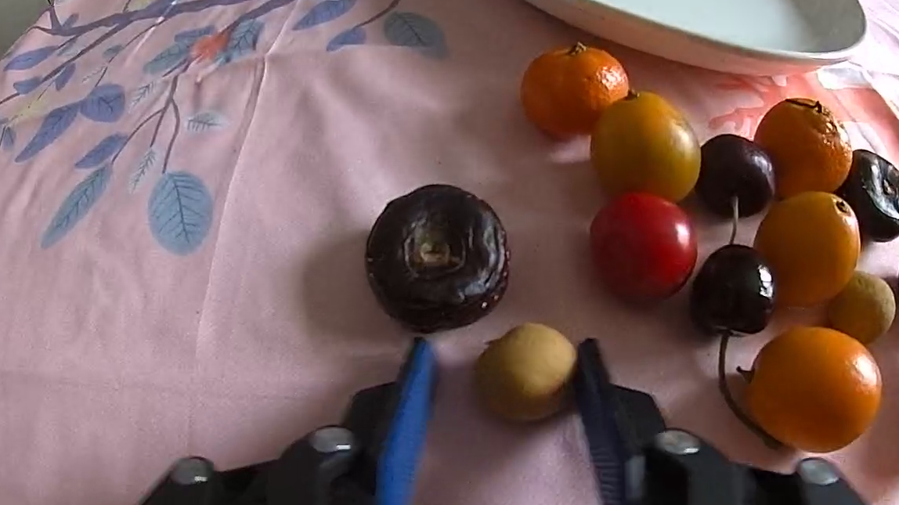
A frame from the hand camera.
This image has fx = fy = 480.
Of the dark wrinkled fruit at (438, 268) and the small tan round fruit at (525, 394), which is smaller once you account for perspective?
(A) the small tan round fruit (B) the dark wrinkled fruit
(A)
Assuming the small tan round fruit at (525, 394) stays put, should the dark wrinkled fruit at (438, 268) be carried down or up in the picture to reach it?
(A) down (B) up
(A)
